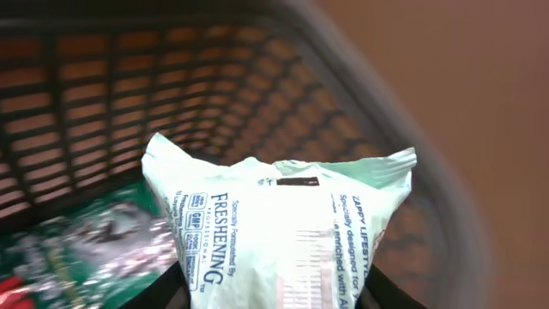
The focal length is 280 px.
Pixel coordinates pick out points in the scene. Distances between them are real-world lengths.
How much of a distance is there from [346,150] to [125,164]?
0.25 meters

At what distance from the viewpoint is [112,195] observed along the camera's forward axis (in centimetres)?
32.1

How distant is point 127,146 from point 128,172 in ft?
0.17

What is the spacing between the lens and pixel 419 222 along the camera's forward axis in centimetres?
24.7

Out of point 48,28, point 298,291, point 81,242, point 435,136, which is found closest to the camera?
point 298,291

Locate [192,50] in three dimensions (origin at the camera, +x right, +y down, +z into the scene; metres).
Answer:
(-0.073, -0.092, 0.244)

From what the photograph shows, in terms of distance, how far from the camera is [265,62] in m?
0.29

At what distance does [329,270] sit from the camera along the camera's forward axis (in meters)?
0.07

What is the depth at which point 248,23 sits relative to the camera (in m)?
0.26

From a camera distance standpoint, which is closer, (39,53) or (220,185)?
(220,185)

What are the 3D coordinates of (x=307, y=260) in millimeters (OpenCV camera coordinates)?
(8, 25, 67)

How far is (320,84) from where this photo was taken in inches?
10.82

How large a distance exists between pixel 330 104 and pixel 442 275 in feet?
0.57

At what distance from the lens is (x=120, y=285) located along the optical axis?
0.28 metres

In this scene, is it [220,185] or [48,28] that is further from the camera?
[48,28]

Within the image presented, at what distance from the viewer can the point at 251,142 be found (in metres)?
0.36

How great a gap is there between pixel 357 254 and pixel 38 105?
0.23m

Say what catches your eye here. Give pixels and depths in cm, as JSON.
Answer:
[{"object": "grey basket", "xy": [377, 112], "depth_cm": 25.1}]
